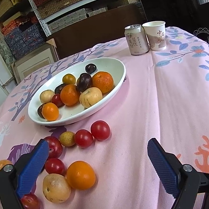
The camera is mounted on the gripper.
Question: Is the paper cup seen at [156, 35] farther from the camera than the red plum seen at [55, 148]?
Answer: Yep.

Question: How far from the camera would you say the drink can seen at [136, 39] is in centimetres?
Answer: 36.5 centimetres.

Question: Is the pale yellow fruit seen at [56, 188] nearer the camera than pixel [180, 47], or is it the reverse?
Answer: The pale yellow fruit seen at [56, 188].

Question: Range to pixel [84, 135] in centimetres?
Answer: 19.5 centimetres.

